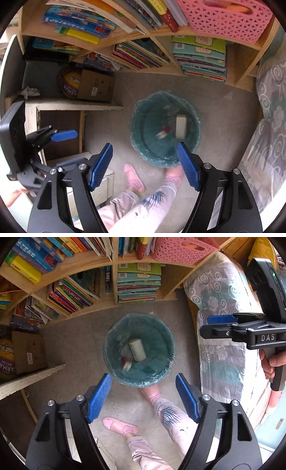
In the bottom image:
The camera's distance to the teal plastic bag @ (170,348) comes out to 0.397m.
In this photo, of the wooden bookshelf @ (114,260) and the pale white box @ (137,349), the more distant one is the pale white box.
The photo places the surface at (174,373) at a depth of 0.678m.
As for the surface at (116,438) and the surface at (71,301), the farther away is the surface at (116,438).
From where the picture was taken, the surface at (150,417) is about 0.643m away.
